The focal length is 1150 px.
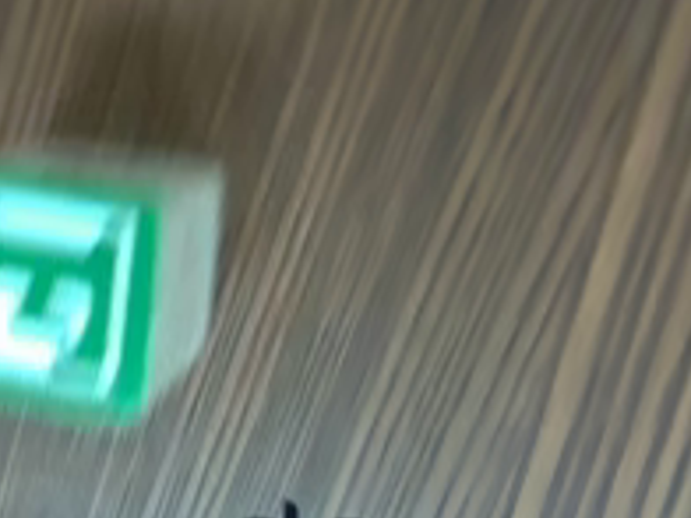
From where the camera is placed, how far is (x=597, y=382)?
0.167 m

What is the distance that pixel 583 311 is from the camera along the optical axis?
6.52 inches

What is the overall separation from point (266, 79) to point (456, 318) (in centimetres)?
4.4

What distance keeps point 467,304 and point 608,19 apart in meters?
0.045

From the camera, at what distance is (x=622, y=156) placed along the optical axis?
0.527 feet

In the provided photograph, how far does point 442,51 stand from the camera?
0.529 ft

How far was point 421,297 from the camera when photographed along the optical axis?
0.168 m

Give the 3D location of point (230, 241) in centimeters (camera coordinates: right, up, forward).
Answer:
(-1.7, 0.3, 17.1)

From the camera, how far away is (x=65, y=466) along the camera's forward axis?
182mm

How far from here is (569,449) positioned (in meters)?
0.170

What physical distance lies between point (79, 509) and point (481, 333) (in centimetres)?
6.9

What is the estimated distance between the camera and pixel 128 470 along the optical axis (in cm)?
18.0

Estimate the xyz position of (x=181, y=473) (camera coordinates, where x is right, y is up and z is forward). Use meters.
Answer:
(-0.025, -0.033, 0.179)

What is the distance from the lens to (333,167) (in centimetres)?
16.7

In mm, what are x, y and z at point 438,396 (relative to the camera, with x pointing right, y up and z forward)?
(14, -20, 171)
